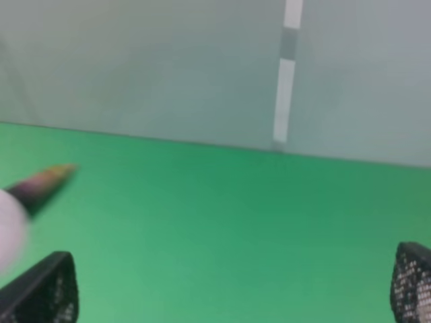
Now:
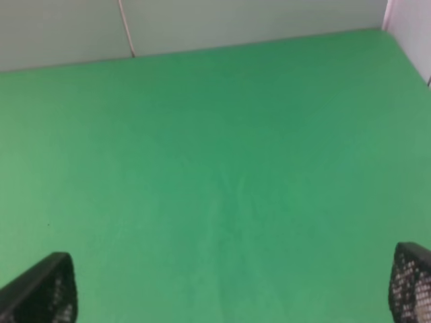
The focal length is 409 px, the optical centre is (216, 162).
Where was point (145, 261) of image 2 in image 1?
out of view
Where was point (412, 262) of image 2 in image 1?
on the gripper
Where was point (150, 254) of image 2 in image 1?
out of view
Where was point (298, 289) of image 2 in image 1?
out of view
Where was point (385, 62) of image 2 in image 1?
out of view
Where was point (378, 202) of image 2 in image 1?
out of view
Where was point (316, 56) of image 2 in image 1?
out of view
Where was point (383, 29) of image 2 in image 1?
out of view
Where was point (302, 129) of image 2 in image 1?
out of view
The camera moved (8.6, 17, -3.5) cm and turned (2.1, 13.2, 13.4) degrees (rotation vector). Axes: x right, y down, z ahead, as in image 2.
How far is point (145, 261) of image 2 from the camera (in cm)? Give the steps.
In image 1: out of view, so can't triangulate
Depth by eye: about 40.7 cm
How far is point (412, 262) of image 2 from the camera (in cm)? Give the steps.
In image 1: it moves with the camera, so can't triangulate
Depth by eye: about 10.5 cm
